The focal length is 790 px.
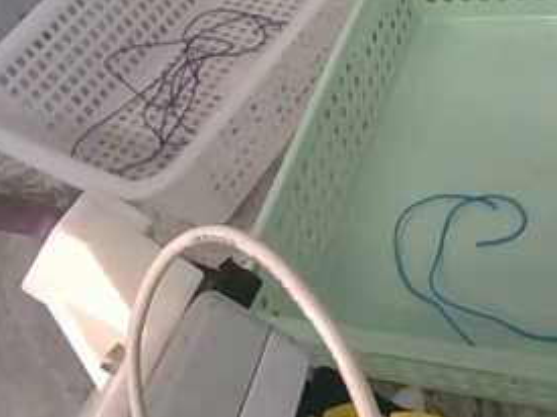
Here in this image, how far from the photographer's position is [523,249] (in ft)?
1.577

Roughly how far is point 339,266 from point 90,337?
15.02 inches

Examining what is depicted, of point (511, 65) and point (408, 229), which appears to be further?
point (511, 65)

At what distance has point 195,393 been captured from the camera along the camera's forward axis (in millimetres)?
129

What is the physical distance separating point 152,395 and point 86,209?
4.4 cm

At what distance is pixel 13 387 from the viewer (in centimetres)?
59.0

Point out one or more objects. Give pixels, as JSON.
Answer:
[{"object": "white cable", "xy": [325, 322]}, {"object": "blue cable", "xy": [527, 335]}, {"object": "dark cable", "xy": [167, 77]}]

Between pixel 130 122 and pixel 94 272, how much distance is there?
568 millimetres

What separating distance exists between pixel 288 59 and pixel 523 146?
0.171m

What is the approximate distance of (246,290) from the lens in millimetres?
159

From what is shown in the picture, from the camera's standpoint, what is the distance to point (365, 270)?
52.0 centimetres

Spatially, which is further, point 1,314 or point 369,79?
point 1,314

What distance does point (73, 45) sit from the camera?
2.280ft

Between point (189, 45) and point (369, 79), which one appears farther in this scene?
point (189, 45)

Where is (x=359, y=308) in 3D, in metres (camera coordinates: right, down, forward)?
(0.052, 0.063, 0.506)

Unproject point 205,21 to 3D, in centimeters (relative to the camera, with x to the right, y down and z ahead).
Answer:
(-6.7, -17.7, 75.2)

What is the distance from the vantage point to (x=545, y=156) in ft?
1.681

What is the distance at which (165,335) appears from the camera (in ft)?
0.456
